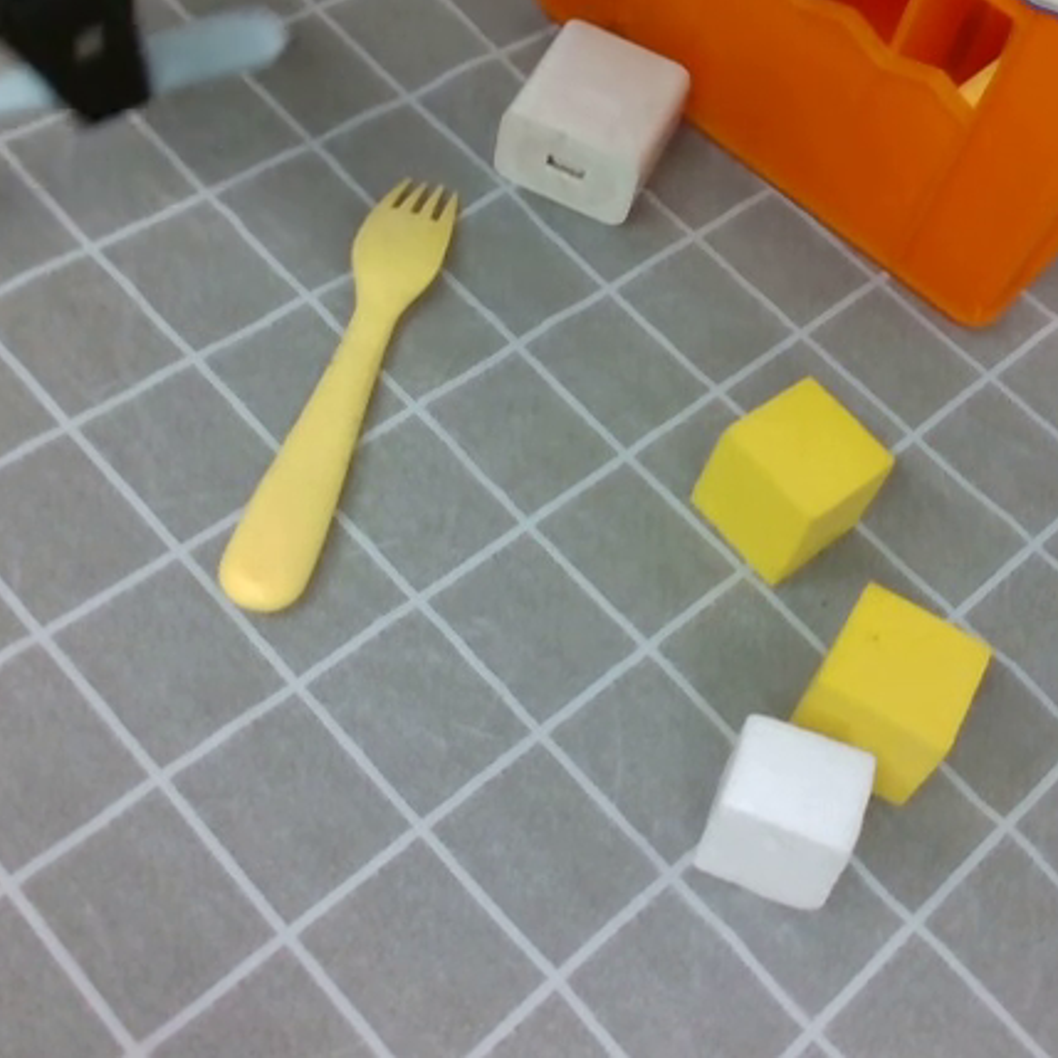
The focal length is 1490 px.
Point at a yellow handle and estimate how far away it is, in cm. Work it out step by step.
Location: (278, 545)
Edge pixels: (283, 447), (344, 478)
Apparent span = sqrt((344 - 283)^2 + (478 - 447)^2) = 68 px
Actual span ≈ 1.9 cm
Depth = focal length * actual span / apparent span = 1490 * 1.9 / 68 = 41.6 cm
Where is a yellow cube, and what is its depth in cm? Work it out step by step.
Location: (794, 470)
Edge pixels: (729, 540), (851, 417)
Apparent span = sqrt((851 - 729)^2 + (540 - 417)^2) = 173 px
Actual span ≈ 4.8 cm
Depth = focal length * actual span / apparent span = 1490 * 4.8 / 173 = 41.3 cm
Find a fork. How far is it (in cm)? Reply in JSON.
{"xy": [404, 241], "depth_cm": 45.3}
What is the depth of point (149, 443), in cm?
40.7
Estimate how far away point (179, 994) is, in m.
0.34
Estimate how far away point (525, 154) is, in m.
0.48
